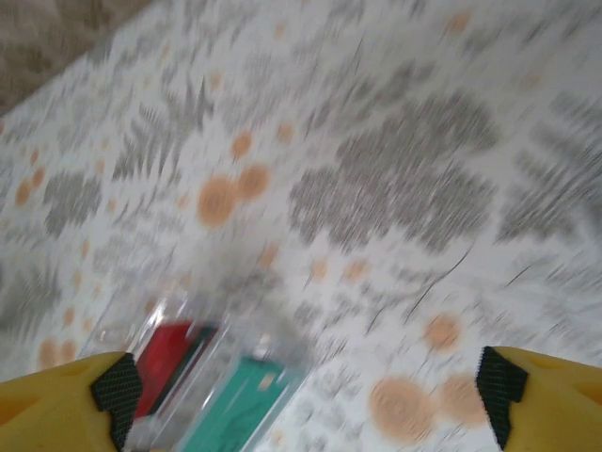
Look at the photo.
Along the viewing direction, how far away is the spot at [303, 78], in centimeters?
Relative to the camera, the spot at [303, 78] sits at a depth of 30.5 cm.
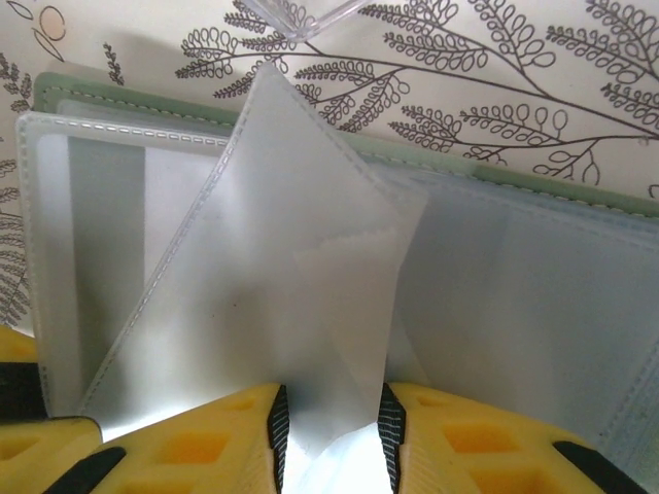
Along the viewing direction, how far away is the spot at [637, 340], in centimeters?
Relative to the camera, the spot at [637, 340] sits at a depth of 6.9 cm.
